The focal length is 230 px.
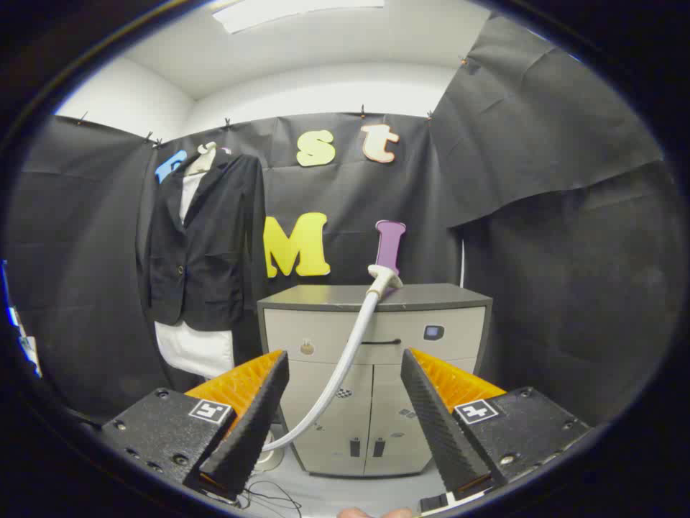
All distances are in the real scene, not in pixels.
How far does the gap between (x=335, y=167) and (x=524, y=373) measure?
4.141 feet

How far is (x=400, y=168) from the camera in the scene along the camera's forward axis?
1.036 metres

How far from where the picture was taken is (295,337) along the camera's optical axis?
0.497m

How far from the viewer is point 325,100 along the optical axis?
3.457ft

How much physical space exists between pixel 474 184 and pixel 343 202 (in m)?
0.583

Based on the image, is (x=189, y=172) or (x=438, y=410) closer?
(x=438, y=410)

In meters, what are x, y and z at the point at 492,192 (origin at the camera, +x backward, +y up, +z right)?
(-0.610, 0.250, 0.478)

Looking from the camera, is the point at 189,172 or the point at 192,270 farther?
the point at 189,172

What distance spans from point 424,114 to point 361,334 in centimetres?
133.1

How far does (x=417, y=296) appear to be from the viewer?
1.795 feet

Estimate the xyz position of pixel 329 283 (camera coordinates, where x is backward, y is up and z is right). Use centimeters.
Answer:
(-105.5, -12.6, -7.1)

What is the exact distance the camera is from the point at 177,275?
0.562m

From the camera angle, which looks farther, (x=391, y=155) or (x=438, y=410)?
(x=391, y=155)

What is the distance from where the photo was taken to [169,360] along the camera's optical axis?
0.524m

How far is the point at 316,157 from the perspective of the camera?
104.4 cm

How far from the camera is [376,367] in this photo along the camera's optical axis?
0.477 m

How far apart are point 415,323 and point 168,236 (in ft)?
2.539
